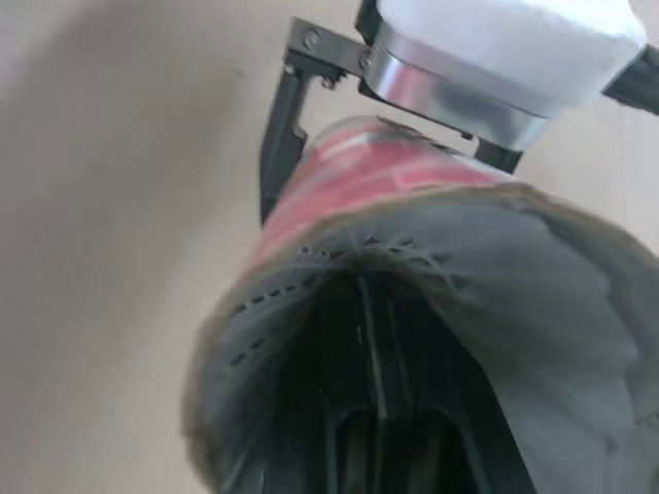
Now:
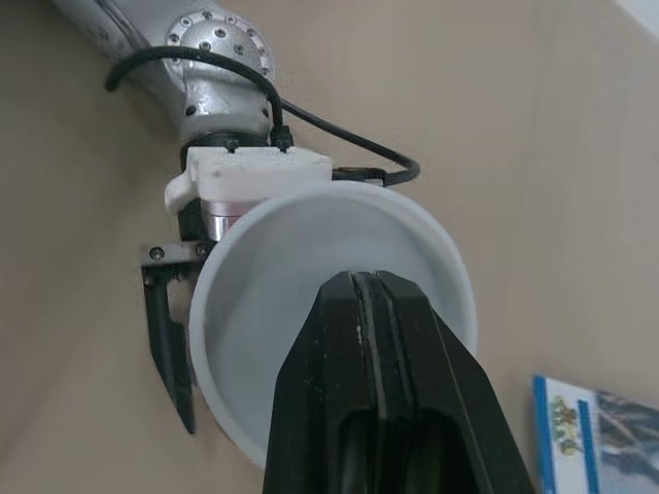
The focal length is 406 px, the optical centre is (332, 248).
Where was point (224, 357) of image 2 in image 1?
moved
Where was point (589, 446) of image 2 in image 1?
out of view
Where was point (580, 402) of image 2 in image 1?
out of view
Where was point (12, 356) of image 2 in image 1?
out of view
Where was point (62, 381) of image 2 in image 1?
out of view
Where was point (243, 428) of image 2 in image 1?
moved
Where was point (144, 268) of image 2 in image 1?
moved
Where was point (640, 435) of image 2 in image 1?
out of view
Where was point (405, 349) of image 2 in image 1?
on the gripper
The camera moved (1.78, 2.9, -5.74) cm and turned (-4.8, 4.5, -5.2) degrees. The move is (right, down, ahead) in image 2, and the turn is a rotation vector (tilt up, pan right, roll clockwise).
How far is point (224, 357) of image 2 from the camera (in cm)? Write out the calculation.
Same point in image 1: it moved, so can't triangulate
Depth by eye ≈ 9.3 cm
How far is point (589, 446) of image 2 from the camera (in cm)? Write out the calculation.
Same point in image 1: out of view, so can't triangulate
Depth by eye ≈ 26.9 cm
